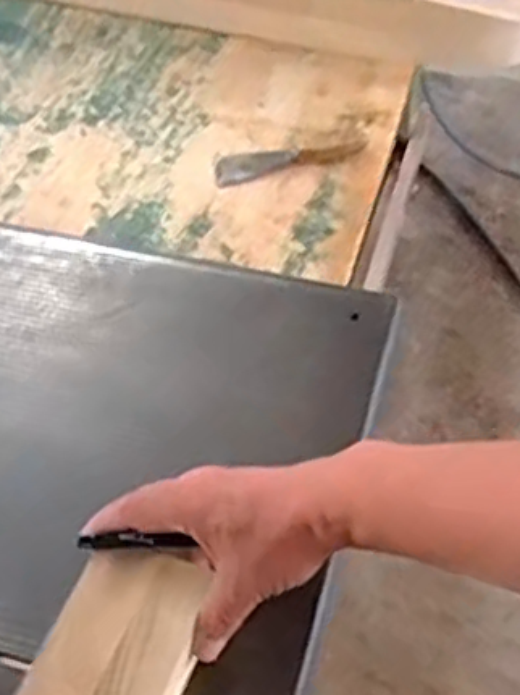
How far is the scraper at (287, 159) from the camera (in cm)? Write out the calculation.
Edges: (213, 173), (365, 146)
Actual size ≈ 16.1 cm
Apparent size = √((365 - 213)² + (173 - 146)²) = 154 px
Focal length ≈ 900 px
Depth = focal length · actual size / apparent size = 900 · 16.1 / 154 = 94.1 cm
